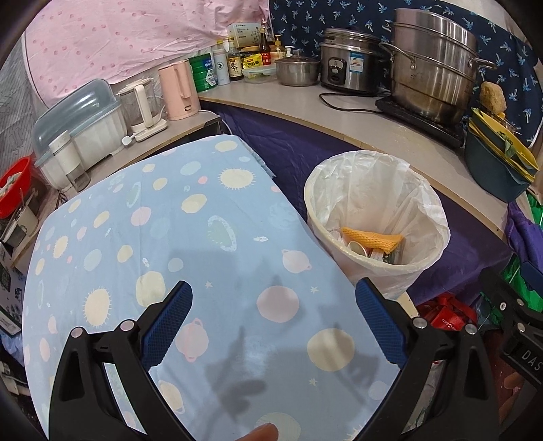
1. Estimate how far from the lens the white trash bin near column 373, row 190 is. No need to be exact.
403 mm
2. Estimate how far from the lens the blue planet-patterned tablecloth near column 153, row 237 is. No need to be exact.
294 mm
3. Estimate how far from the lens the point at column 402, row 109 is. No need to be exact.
442 mm
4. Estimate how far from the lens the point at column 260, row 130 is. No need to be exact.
711 mm
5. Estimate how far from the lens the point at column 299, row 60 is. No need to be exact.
630 mm
